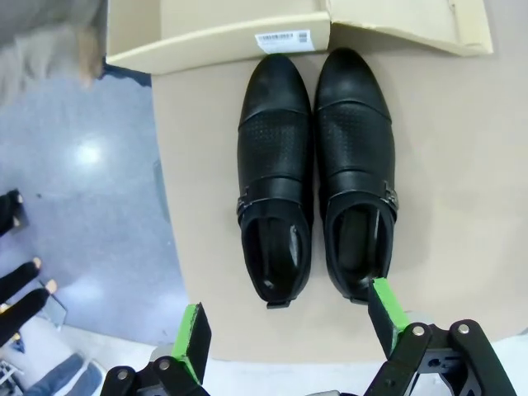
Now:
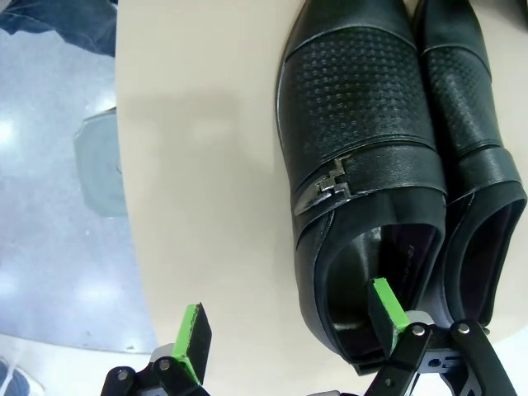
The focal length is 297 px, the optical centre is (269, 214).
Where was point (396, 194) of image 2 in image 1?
[263, 203]
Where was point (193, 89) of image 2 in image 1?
[195, 151]
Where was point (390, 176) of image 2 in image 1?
[261, 194]
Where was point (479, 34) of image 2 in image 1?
[368, 82]
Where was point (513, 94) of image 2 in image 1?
[436, 116]
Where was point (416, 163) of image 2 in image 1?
[278, 187]
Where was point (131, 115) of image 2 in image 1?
[166, 165]
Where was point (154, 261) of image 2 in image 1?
[182, 245]
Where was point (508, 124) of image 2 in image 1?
[432, 143]
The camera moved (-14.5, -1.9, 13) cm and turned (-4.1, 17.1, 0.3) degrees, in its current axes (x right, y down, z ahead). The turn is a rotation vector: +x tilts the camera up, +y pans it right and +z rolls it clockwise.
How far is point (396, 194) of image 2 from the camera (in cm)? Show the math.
In image 1: (263, 203)
Lens distortion: too large to triangulate
Depth by eye ≈ 13.0 cm
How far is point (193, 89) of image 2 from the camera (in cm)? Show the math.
In image 1: (195, 151)
Lens distortion: too large to triangulate
Depth by eye ≈ 18.3 cm
